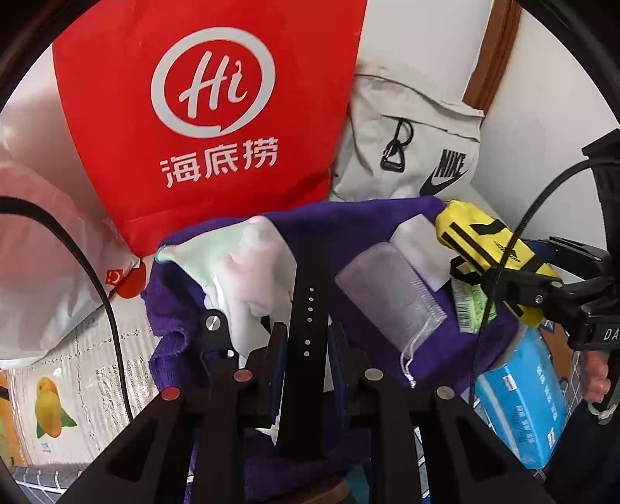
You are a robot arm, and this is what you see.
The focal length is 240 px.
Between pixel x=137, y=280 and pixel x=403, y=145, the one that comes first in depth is pixel x=137, y=280.
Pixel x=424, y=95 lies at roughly 21 cm from the camera.
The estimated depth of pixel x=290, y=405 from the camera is 10 cm.
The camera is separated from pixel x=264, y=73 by 12 cm.
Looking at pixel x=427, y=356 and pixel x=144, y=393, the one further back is pixel x=427, y=356.
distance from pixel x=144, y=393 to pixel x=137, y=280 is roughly 11 cm
